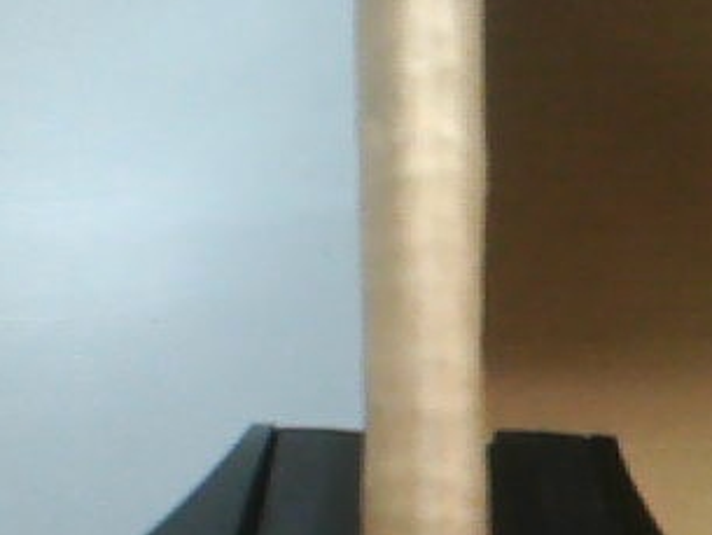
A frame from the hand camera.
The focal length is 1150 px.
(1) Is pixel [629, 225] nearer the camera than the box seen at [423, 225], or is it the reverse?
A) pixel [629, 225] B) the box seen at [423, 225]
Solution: B
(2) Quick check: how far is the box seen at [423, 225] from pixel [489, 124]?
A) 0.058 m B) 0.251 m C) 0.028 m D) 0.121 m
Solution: B
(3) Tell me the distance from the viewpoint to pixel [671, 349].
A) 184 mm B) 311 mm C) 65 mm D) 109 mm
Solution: B
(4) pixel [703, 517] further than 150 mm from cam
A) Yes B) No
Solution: A
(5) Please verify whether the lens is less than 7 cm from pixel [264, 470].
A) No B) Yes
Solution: A
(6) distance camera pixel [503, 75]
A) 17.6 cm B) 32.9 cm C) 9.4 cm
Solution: B
